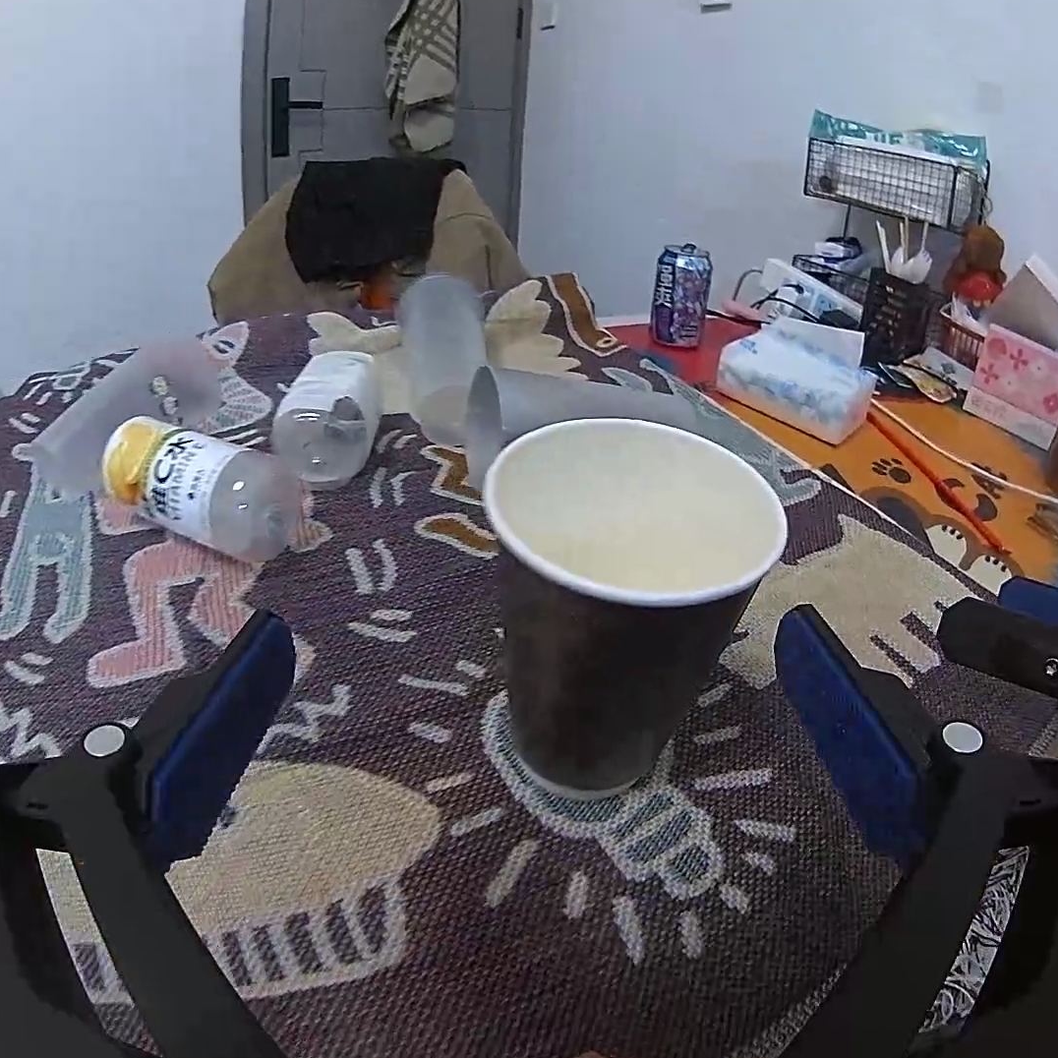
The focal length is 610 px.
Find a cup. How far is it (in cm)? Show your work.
Pixel: (441, 309)
Endpoints: (407, 362), (486, 358)
Size in the image = sqrt((486 - 407)^2 + (362 - 358)^2) = 79 px
Physical size ≈ 6.6 cm
Distance = focal length * physical size / size in the image = 610 * 6.6 / 79 = 51.0 cm
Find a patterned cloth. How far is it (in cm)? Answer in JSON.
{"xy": [420, 921], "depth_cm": 16.2}
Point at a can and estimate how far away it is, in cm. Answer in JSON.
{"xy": [681, 286], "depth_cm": 64.5}
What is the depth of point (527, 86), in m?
1.720
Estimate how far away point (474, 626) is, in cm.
29.6
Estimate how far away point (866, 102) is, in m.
0.807
